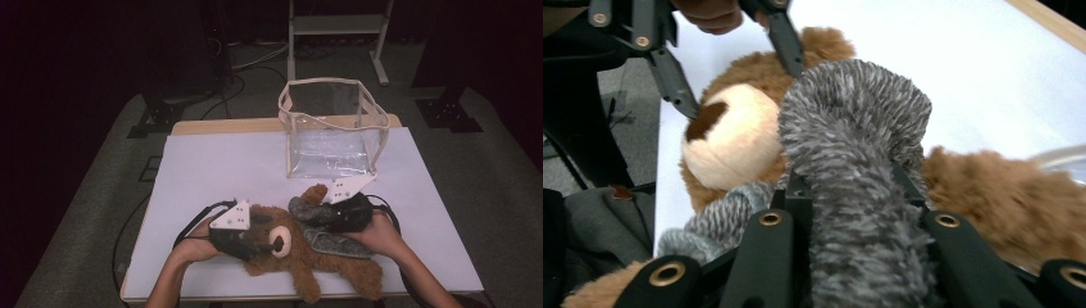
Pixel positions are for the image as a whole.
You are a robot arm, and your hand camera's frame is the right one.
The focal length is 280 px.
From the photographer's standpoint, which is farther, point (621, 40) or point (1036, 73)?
point (1036, 73)

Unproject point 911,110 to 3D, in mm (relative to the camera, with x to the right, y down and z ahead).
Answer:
(32, -14, 91)

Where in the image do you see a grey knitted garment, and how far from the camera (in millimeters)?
(857,159), 75 millimeters

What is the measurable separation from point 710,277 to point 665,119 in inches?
10.31

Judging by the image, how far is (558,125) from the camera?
36.9cm

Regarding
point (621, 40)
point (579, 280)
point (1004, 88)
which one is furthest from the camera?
point (1004, 88)

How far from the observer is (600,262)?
0.304 metres

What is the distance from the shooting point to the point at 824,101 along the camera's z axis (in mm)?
85

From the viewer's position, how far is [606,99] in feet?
4.306

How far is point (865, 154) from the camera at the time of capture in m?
0.077

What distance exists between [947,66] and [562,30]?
1.454ft

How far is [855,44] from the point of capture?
1.181ft

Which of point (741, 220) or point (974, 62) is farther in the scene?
point (974, 62)

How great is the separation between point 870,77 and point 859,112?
0.012 meters

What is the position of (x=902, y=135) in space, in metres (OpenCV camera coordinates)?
(0.030, -0.006, 0.094)

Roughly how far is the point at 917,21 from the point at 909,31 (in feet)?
0.101

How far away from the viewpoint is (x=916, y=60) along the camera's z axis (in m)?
0.339

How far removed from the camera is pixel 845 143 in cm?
7.8
